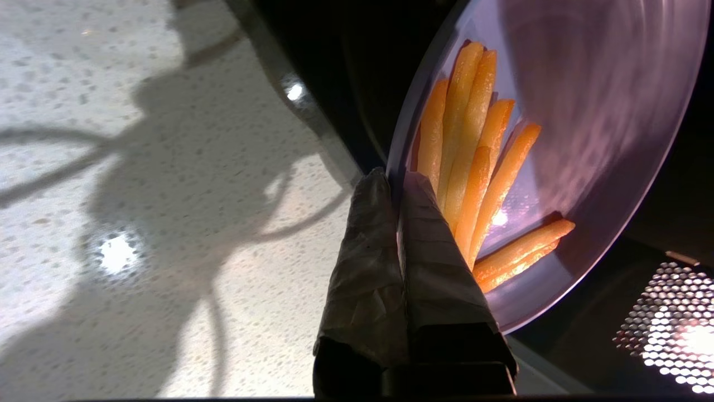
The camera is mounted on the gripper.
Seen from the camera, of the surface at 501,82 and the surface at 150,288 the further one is the surface at 150,288.
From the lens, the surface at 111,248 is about 18.9 centimeters away.
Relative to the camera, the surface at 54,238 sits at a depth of 17.3 centimeters.
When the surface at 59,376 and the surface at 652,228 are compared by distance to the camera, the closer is the surface at 59,376.
